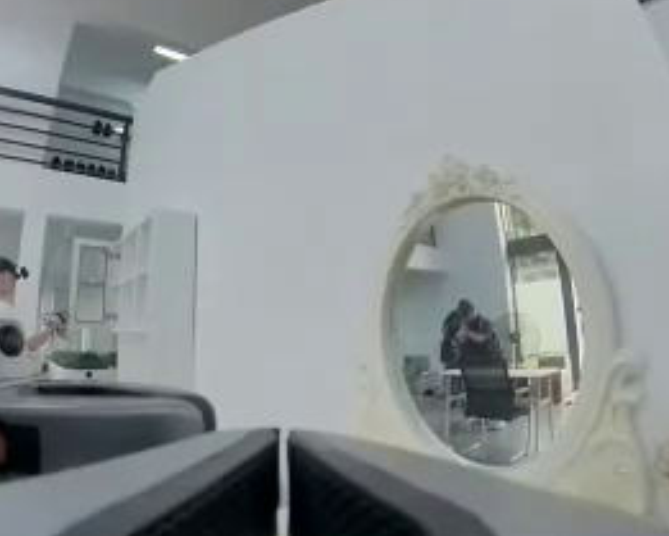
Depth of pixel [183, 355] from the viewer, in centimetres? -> I'd estimate 198.7cm.
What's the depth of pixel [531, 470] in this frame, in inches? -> Pixel [531, 470] sits about 26.5in away.
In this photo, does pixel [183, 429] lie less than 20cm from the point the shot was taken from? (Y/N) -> Y.
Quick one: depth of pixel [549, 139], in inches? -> It's about 28.5in away.
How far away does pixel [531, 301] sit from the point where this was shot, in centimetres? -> 76.1cm, roughly.
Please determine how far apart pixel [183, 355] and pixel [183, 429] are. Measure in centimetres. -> Looks like 205.5cm.
